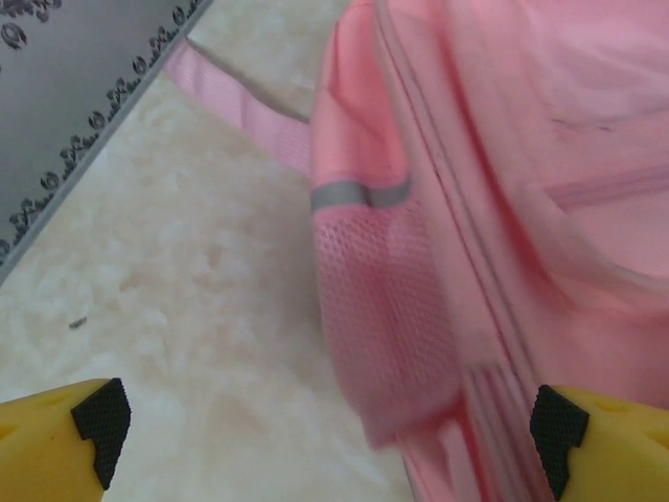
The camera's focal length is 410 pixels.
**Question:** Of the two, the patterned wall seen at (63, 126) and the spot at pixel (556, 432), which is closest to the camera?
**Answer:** spot at pixel (556, 432)

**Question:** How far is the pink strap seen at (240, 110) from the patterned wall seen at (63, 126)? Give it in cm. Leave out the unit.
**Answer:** 13.5

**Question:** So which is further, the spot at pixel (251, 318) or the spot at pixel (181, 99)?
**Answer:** spot at pixel (181, 99)

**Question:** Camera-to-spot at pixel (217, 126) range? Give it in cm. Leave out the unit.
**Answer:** 25.8

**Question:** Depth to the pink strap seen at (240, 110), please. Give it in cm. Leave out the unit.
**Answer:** 26.0

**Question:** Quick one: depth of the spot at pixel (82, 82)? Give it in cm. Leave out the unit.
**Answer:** 28.8

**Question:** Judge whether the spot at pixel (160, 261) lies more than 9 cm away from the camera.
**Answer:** Yep.

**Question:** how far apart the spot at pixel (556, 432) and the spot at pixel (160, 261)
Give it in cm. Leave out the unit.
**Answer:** 20.3

